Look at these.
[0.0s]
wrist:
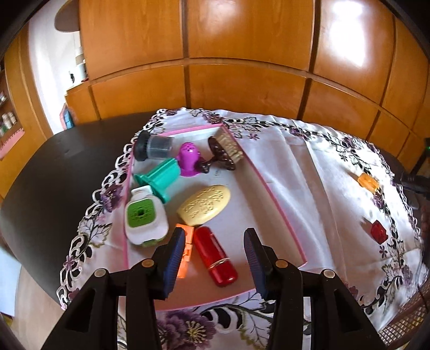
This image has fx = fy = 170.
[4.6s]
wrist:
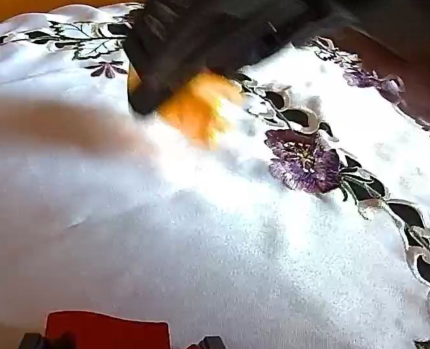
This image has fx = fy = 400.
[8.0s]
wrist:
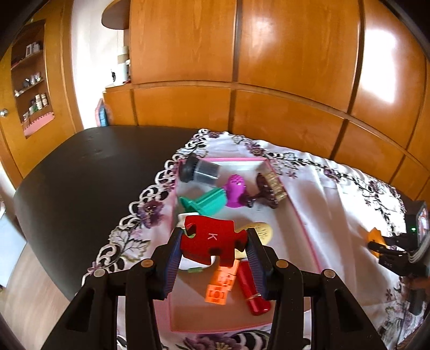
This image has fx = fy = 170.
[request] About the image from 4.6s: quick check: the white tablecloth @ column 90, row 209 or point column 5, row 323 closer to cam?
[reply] point column 5, row 323
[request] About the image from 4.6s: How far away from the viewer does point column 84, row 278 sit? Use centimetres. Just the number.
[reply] 13.3
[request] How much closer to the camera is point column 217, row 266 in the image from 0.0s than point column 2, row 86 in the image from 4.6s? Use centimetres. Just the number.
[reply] 8.0
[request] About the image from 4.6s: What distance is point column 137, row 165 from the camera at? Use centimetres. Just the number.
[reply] 19.3
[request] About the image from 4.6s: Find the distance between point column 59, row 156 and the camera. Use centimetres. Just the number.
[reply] 18.6
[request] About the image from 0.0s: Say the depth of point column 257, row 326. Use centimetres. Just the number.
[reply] 12.6
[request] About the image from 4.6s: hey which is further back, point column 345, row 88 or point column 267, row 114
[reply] point column 345, row 88
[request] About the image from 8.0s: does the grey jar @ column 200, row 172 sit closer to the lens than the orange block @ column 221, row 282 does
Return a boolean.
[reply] false
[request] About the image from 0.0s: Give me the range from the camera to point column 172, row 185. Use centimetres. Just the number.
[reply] 25.3
